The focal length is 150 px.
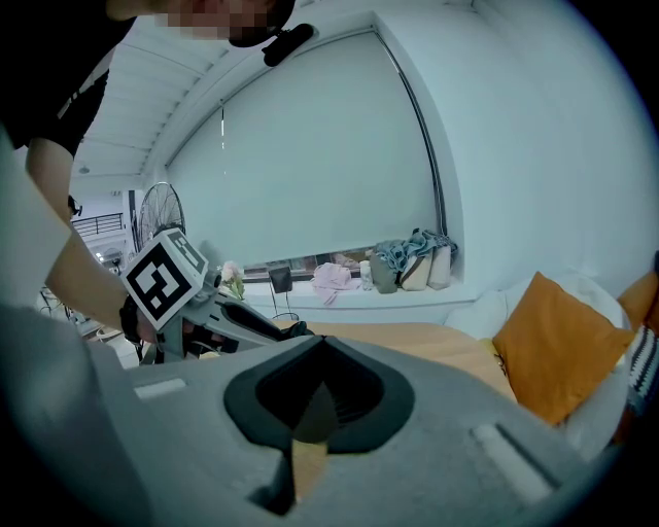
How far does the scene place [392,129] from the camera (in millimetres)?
751

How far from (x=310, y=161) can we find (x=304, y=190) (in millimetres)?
214

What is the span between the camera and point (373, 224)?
95.6 centimetres

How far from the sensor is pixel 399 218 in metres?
0.898

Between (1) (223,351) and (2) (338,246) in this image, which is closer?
(1) (223,351)

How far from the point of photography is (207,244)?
1446 millimetres

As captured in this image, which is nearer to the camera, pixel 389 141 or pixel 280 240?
pixel 389 141

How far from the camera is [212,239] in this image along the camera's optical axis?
4.591 feet

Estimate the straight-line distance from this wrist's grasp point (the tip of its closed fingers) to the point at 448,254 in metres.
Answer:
0.785

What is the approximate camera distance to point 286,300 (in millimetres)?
1004

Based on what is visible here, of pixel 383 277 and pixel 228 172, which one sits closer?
pixel 383 277

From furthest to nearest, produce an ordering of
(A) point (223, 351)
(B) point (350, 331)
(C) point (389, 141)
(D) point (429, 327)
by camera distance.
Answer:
(C) point (389, 141), (B) point (350, 331), (D) point (429, 327), (A) point (223, 351)

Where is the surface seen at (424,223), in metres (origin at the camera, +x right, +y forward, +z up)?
(0.595, 0.854, 0.239)

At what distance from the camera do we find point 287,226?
44.26 inches

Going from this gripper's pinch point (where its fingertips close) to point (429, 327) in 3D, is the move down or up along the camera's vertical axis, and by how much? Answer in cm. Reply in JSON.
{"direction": "down", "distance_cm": 13.8}

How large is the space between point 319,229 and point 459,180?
85.9cm

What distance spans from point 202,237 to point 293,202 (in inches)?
48.62

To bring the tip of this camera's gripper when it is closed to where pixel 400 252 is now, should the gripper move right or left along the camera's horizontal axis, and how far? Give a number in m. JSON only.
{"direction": "right", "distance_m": 0.372}

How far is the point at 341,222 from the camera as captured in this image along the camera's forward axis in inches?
39.75

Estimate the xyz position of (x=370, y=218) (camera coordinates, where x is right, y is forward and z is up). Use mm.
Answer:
(267, 951, 280)

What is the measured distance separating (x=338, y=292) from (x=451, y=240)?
0.713 metres

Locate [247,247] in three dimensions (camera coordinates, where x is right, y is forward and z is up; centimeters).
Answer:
(-71.0, 128.1, 13.4)

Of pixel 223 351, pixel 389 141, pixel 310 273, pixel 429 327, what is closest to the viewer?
pixel 223 351

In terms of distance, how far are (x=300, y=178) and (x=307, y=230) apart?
37.0 centimetres

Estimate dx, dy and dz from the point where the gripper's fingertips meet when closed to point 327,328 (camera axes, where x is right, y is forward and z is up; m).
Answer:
(0.006, 0.435, -0.189)

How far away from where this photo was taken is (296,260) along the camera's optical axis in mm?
1177

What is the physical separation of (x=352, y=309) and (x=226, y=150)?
174.0 cm
